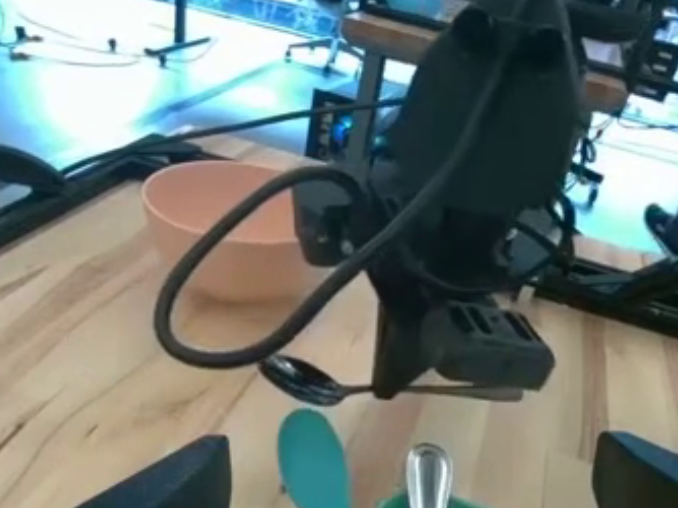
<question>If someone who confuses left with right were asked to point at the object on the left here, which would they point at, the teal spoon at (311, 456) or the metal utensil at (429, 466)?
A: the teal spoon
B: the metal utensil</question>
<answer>B</answer>
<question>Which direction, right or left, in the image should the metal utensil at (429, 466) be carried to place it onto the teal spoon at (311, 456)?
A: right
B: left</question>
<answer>B</answer>
